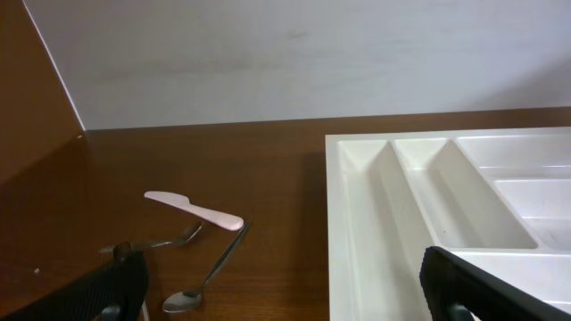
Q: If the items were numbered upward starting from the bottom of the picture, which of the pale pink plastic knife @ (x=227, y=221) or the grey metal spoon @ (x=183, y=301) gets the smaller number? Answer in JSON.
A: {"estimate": "the grey metal spoon"}
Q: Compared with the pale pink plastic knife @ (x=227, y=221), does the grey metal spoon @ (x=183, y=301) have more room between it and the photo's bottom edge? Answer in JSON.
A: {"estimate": "no"}
